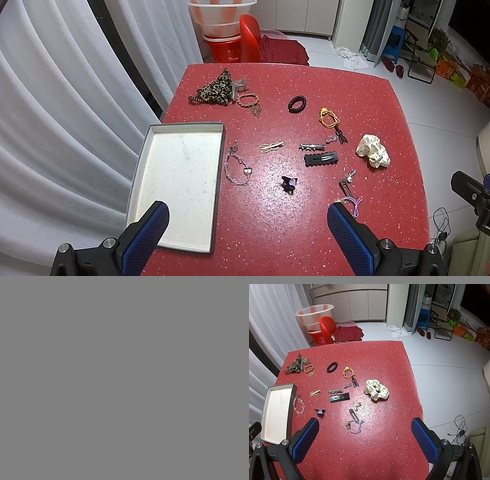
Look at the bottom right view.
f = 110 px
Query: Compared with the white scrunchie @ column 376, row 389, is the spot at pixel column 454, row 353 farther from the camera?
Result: Yes
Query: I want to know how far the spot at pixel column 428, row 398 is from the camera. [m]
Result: 1.028 metres
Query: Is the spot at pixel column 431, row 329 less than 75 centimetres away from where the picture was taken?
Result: No
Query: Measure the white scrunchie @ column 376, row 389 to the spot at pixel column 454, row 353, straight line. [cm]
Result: 184.5 centimetres
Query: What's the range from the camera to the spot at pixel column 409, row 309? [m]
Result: 1.304 metres
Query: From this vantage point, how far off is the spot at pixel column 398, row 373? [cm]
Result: 49.0 centimetres
